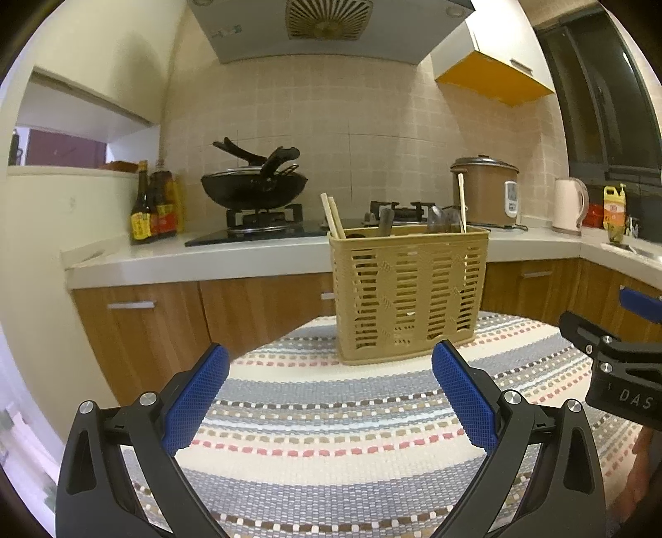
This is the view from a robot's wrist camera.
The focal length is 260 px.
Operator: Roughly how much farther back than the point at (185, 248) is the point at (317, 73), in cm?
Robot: About 37.4 cm
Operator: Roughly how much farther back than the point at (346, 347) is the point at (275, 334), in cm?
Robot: About 19.0 cm
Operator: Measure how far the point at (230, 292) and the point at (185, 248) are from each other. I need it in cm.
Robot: About 14.3 cm
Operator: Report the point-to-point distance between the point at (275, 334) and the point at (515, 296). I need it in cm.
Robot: About 59.8 cm
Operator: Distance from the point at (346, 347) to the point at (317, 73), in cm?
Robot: About 108.7 cm
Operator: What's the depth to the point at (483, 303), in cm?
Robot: About 52.8 cm
